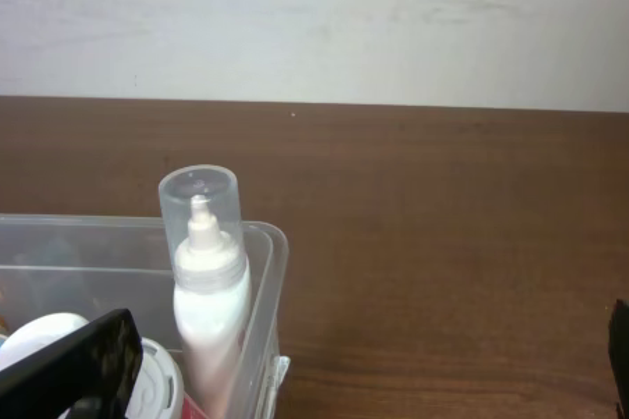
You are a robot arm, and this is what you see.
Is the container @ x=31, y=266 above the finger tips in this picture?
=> yes
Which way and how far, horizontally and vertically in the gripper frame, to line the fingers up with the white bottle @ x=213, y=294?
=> left 5.9 cm and down 5.3 cm
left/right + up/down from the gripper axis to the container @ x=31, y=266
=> left 18.4 cm and down 8.4 cm
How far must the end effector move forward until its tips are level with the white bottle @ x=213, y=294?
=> approx. 7.4 cm
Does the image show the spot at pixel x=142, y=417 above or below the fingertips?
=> below
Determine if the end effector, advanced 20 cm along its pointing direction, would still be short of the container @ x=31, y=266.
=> no
